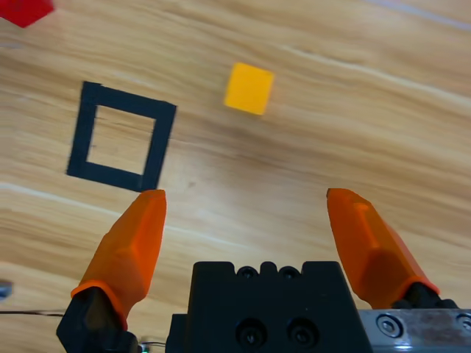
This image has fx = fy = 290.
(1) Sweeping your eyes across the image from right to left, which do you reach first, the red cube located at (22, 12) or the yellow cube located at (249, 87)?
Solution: the yellow cube
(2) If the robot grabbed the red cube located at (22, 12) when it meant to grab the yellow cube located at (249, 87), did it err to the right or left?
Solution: left
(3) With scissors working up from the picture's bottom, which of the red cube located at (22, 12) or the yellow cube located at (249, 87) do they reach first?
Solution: the yellow cube
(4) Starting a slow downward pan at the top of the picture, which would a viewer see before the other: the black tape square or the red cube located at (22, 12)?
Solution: the red cube
